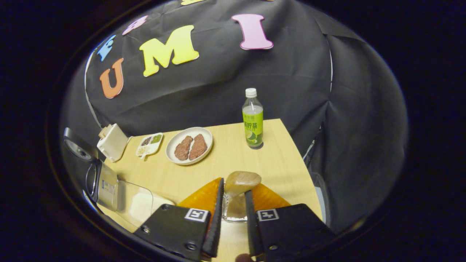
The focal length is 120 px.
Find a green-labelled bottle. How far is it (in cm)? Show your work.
Location: (253, 122)
Opposite edges: (243, 118), (263, 118)
Apparent span = 263 − 243 = 20 px
True span ≈ 5.8 cm
Depth = focal length × true span / apparent span = 120 × 5.8 / 20 = 34.8 cm
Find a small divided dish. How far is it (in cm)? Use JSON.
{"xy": [149, 144], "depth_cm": 49.7}
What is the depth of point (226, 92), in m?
0.593
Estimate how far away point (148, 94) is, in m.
0.535
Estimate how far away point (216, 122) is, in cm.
71.5
